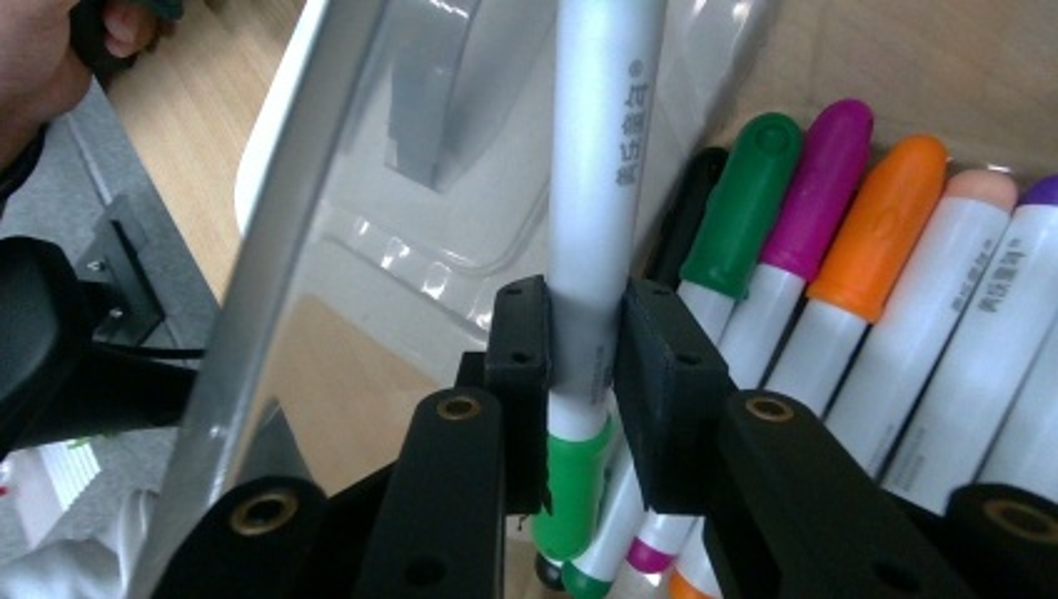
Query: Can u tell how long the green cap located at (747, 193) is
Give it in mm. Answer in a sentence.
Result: I'd put the green cap located at (747, 193) at 48 mm.
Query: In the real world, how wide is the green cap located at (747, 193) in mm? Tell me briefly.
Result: Looks like 17 mm.
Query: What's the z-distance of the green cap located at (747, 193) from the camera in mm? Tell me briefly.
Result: Somewhere near 139 mm.
